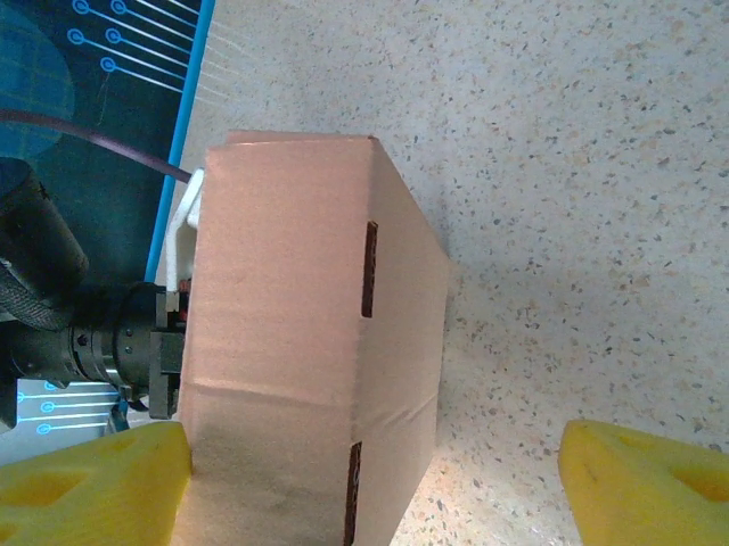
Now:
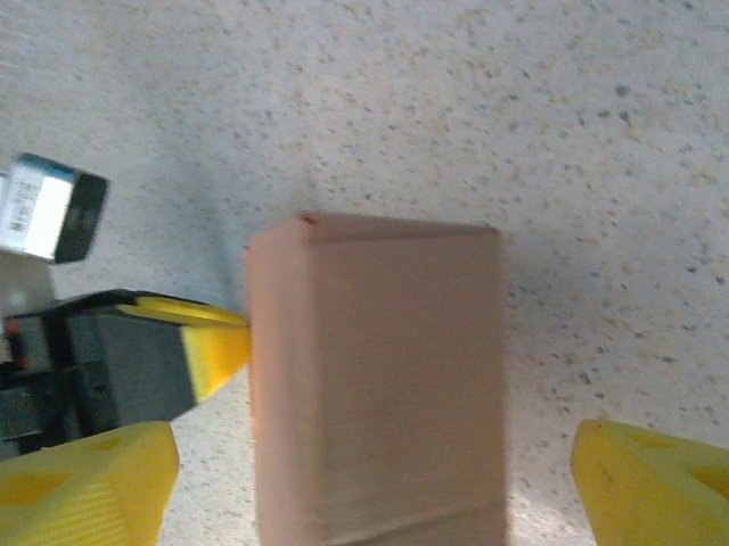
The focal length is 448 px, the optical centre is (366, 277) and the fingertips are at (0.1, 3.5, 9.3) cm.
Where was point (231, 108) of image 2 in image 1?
[384, 132]
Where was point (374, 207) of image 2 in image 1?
[500, 232]
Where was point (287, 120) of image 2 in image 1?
[431, 144]
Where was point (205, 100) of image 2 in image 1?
[363, 124]
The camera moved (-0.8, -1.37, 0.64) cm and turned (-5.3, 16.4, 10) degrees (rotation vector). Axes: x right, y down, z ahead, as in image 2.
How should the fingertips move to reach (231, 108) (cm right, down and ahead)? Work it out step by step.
Same point in image 1: (384, 132)
Lens distortion: small
With the camera's turn undone = (384, 132) rotated by (5.3, -16.4, -10) degrees = (220, 89)
Parallax in y = 89 - 108 = -19 px
Pixels from centre = 89 - 277 = -188 px
Depth = (focal length * move down - pixels from centre * move ahead) / parallax = (448 * (-1.37) - (-188) * 0.64) / (-19) = (-613.76 - (-120.32)) / (-19) = -493.44 / (-19) = 26.0 cm
Right of the camera = (x - centre x) * depth / focal length = (231 - 366) * 26.0 / 448 = -7.8 cm
Down from the camera = (y - centre y) * depth / focal length = (108 - 277) * 26.0 / 448 = -9.8 cm
Offset = (right, down, depth) - fingertips = (-7.8, -9.8, 26.0) - (0.1, 3.5, 9.3) = (-7.9, -13.3, 16.7) cm
Between the fingers? no
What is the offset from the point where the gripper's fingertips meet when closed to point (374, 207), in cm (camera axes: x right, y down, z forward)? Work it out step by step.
Same point in image 1: (500, 232)
Lens distortion: small
With the camera's turn undone = (500, 232) rotated by (5.3, -16.4, -10) degrees = (356, 181)
Parallax in y = 181 - 207 = -26 px
Pixels from centre = 181 - 277 = -96 px
Depth = (focal length * move down - pixels from centre * move ahead) / parallax = (448 * (-1.37) - (-96) * 0.64) / (-26) = (-613.76 - (-61.44)) / (-26) = -552.32 / (-26) = 21.2 cm
Right of the camera = (x - centre x) * depth / focal length = (374 - 366) * 21.2 / 448 = 0.4 cm
Down from the camera = (y - centre y) * depth / focal length = (207 - 277) * 21.2 / 448 = -3.3 cm
Offset = (right, down, depth) - fingertips = (0.4, -3.3, 21.2) - (0.1, 3.5, 9.3) = (0.3, -6.8, 11.9) cm
Between the fingers? no
